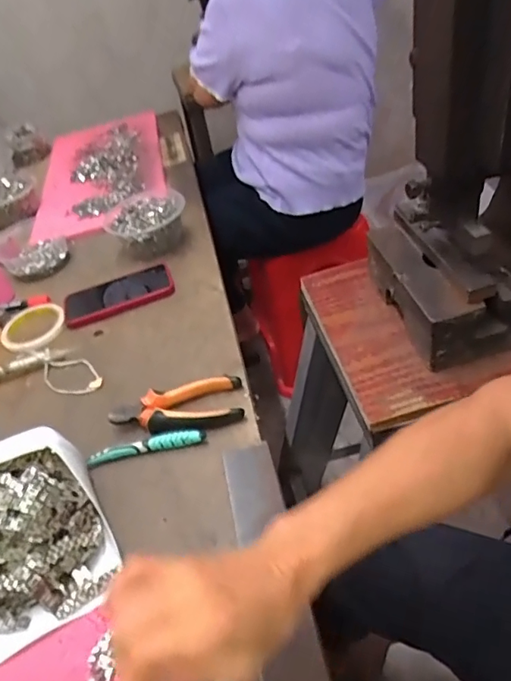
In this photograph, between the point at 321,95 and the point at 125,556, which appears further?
the point at 321,95

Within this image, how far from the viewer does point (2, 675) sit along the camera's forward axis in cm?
41.8

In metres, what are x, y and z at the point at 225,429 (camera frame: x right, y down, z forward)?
(-0.033, 0.097, 0.565)

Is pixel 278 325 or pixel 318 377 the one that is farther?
pixel 278 325

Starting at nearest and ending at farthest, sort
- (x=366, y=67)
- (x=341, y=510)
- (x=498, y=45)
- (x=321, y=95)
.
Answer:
(x=341, y=510), (x=498, y=45), (x=321, y=95), (x=366, y=67)

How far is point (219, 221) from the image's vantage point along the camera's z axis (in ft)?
4.220

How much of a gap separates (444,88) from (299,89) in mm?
598

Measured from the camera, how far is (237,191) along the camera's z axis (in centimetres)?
121.6

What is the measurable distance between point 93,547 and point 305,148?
2.984 feet

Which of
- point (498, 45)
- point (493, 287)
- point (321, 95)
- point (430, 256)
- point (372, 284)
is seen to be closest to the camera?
point (498, 45)

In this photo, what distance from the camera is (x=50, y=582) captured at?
456 millimetres

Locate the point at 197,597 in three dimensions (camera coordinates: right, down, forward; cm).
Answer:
(-3.4, 15.0, 30.2)

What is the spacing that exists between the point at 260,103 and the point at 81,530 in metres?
0.951

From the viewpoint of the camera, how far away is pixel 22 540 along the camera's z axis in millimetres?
457

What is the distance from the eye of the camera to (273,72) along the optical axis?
3.345 feet

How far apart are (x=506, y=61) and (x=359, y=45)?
80.9cm

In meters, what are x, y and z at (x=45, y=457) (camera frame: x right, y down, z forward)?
(-0.204, 0.114, 0.503)

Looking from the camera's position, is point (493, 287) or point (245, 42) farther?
point (245, 42)

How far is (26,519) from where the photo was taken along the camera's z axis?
46.1 cm

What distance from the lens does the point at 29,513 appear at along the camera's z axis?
46.3cm

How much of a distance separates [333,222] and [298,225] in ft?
0.277

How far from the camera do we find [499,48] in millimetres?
462

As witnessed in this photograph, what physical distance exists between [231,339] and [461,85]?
0.378 metres
